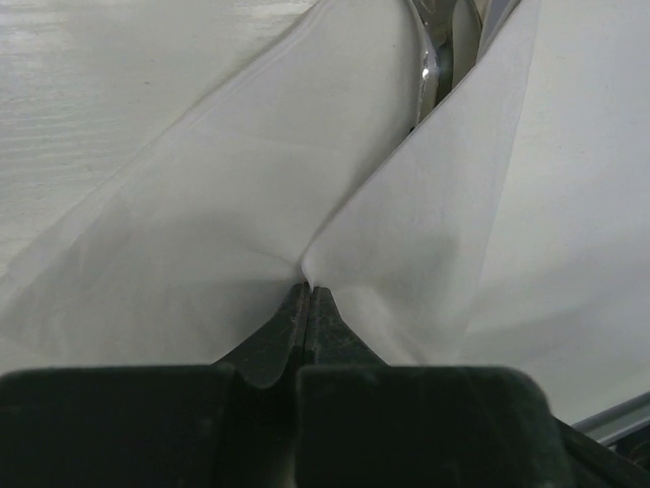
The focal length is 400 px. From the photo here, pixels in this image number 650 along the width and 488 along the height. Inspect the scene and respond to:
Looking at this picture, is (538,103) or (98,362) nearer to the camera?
(98,362)

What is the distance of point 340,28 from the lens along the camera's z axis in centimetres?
11.5

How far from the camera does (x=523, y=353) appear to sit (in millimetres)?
221

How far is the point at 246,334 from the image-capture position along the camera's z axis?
150mm

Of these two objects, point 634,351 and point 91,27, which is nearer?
point 91,27

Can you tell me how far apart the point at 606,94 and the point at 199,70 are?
0.161 metres

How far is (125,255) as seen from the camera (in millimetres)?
120

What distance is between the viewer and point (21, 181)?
103 millimetres

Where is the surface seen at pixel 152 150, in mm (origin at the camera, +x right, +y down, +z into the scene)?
(-49, -28, 111)

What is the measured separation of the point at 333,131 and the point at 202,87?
0.135 feet

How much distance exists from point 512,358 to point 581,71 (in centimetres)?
14.6

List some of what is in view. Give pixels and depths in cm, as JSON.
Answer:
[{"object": "thin white paper napkin", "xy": [204, 214], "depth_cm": 12.3}, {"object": "silver-bowled spoon", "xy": [432, 61], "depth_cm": 12.8}]

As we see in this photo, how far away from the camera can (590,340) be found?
0.793 feet

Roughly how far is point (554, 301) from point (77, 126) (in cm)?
22.3

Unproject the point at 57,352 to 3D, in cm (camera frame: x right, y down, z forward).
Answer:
(-8.6, 3.3, 12.5)

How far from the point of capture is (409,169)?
143mm

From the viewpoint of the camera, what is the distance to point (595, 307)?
0.228 m

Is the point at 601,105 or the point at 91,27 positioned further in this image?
the point at 601,105
